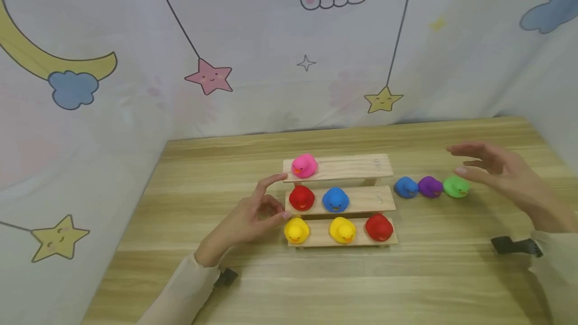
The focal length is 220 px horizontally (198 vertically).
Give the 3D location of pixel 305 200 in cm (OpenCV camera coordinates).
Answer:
(2.2, 7.5, 38.6)

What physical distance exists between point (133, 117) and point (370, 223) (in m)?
0.618

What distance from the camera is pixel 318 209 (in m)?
0.410

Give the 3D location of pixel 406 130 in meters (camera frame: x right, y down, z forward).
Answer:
(0.301, -0.093, 0.585)

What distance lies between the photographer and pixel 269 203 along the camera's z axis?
456mm

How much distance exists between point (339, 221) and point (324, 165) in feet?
0.387

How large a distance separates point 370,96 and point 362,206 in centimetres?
30.4

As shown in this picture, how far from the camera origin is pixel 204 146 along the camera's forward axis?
637 millimetres

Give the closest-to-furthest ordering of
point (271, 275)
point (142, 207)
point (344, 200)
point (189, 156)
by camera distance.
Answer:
point (344, 200) → point (271, 275) → point (142, 207) → point (189, 156)

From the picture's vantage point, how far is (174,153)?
63.3 cm

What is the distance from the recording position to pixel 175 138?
64.5 cm

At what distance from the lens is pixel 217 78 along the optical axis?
1.659 ft

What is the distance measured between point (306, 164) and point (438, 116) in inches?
17.07

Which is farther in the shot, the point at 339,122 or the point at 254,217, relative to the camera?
the point at 339,122

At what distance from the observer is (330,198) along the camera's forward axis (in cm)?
38.4

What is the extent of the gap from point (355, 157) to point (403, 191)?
0.145 m

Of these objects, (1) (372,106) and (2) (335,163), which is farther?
(1) (372,106)

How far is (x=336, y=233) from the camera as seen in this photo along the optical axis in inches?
15.46

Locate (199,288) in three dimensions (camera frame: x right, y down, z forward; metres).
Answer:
(-0.145, 0.217, 0.342)

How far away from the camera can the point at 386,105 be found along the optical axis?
54.9 cm

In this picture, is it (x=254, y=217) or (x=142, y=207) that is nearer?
(x=254, y=217)

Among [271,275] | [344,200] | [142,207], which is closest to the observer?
[344,200]

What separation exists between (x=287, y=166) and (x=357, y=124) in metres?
0.312
